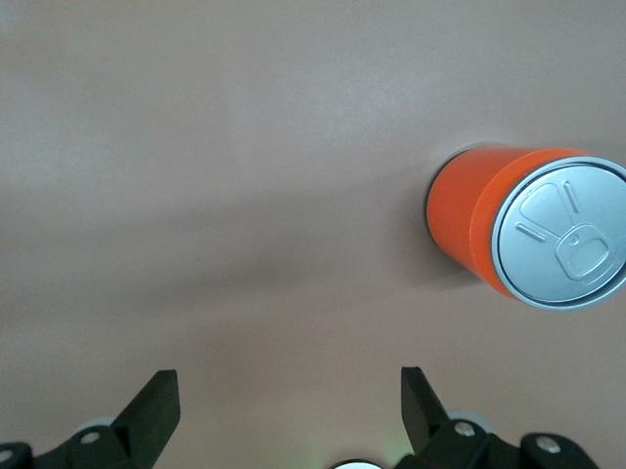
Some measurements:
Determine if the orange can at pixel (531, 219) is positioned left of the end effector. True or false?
False
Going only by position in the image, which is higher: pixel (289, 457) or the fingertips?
The fingertips
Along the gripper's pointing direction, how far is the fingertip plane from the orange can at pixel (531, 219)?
22.8 cm
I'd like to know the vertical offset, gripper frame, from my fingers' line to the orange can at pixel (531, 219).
Up: 5.1 cm
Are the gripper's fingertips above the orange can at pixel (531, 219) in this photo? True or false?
False
